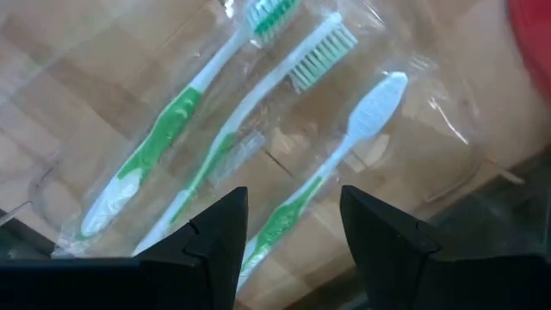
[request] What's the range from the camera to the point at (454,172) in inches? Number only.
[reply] 5.6
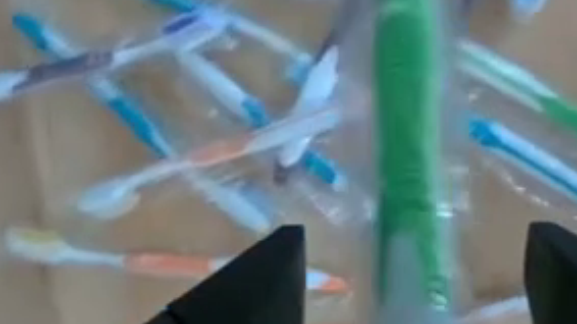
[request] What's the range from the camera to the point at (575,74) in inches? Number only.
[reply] 11.8
